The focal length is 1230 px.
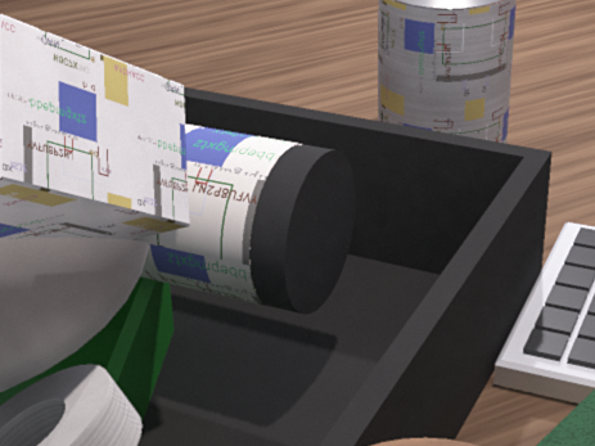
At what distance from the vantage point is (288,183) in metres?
0.468

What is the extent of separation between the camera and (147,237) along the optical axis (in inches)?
19.27

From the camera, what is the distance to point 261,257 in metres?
0.468

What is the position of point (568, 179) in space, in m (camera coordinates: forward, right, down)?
(0.694, 0.152, -0.025)

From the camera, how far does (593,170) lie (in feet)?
2.305

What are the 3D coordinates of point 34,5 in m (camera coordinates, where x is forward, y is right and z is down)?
(0.969, -0.206, -0.170)

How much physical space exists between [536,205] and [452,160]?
0.149 feet

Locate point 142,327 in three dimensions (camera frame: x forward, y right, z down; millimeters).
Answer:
(506, -64, 43)

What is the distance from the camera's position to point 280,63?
0.853 meters

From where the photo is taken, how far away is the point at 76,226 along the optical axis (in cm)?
44.9

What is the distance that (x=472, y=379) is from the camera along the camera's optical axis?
50.8 centimetres

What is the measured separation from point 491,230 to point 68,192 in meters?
0.179

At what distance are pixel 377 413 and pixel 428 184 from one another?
20.4cm

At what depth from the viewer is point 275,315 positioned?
0.578 metres

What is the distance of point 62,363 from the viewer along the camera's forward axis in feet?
1.786

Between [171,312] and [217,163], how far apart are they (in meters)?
0.107
